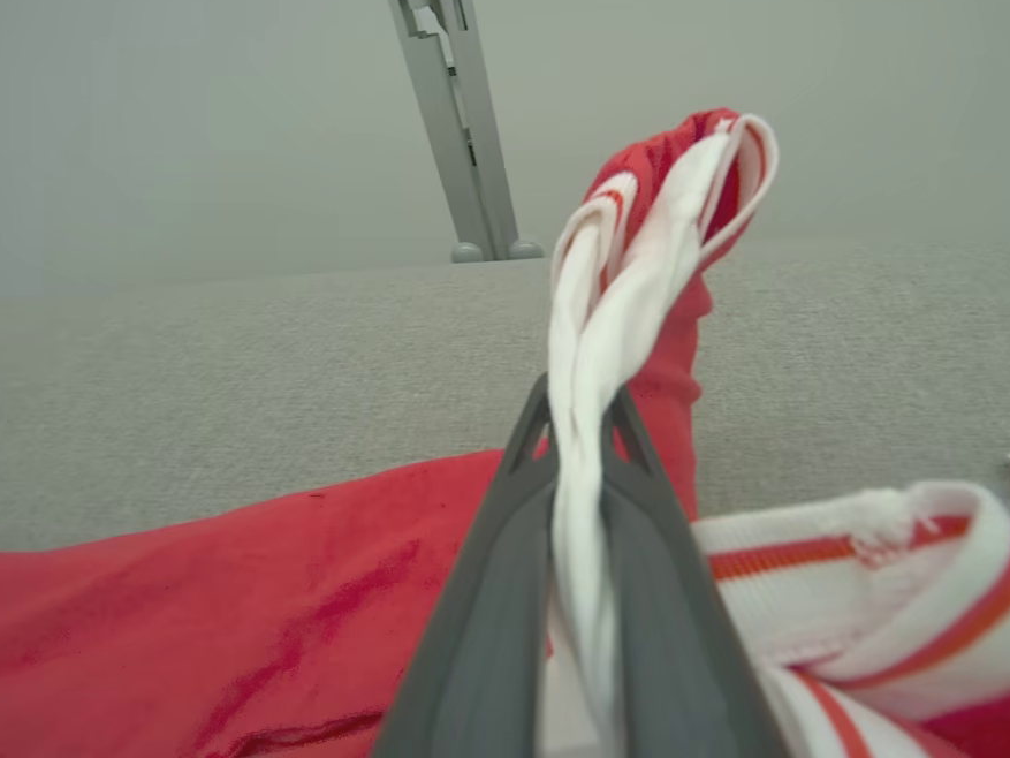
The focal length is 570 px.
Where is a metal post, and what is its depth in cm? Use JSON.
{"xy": [445, 91], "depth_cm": 58.4}
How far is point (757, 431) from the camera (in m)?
0.222
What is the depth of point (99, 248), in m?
0.735
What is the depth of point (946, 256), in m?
0.312
